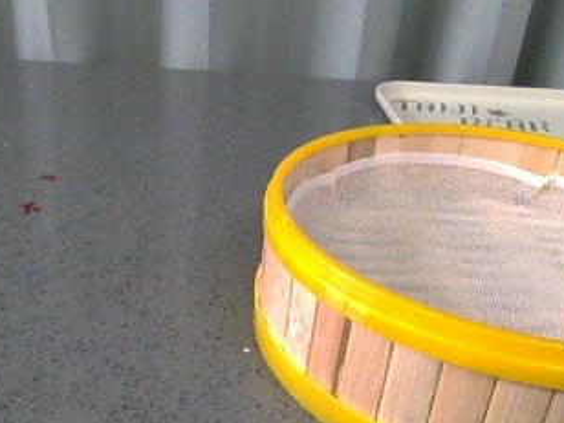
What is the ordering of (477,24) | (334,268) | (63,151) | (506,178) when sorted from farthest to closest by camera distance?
(477,24)
(63,151)
(506,178)
(334,268)

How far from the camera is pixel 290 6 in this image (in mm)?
755

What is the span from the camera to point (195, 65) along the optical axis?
29.49 inches

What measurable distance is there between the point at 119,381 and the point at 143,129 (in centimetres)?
32.6

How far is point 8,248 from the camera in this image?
1.286 feet

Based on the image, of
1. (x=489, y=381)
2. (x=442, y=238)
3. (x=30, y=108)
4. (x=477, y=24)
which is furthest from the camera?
(x=477, y=24)

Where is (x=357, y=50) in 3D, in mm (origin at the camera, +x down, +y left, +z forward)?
(-155, -72, 750)

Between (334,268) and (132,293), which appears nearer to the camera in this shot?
(334,268)

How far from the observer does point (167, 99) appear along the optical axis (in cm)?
67.0

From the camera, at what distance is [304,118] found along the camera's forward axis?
657 millimetres

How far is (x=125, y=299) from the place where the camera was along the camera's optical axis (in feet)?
1.17

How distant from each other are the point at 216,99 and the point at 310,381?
0.43 meters

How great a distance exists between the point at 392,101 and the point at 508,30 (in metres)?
0.14

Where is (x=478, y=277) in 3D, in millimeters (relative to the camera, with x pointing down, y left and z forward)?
(31, -91, 349)

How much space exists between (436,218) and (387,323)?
15.9cm

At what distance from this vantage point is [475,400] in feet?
0.80

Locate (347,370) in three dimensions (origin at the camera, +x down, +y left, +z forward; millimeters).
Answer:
(59, -24, 270)

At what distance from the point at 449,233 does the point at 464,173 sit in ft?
0.17

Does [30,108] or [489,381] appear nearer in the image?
[489,381]

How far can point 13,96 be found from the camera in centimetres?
64.4

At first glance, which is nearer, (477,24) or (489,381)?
(489,381)

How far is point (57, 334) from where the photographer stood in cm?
32.3

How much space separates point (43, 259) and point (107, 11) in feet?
1.38
